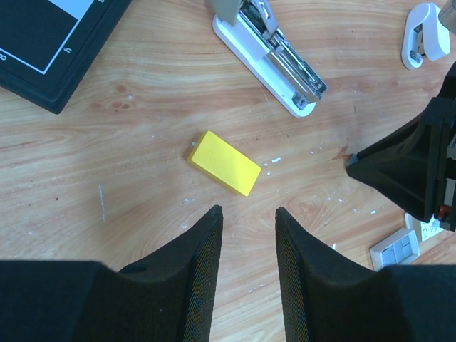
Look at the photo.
Question: Where does the chessboard at (20, 43) sit laterally compared with the fingertips in metres? Answer in JSON. Use signs: + is right.
Answer: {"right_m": -0.116}

Question: Estimate how far from the lens the chessboard at (20, 43) is. Measure in metres. Answer in JSON.
Answer: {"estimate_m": 0.153}

